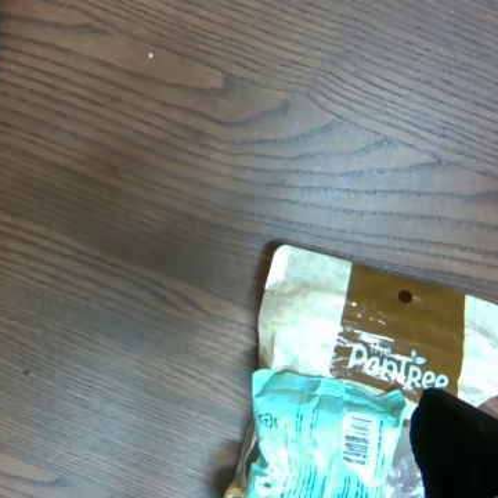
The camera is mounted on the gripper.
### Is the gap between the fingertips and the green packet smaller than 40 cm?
yes

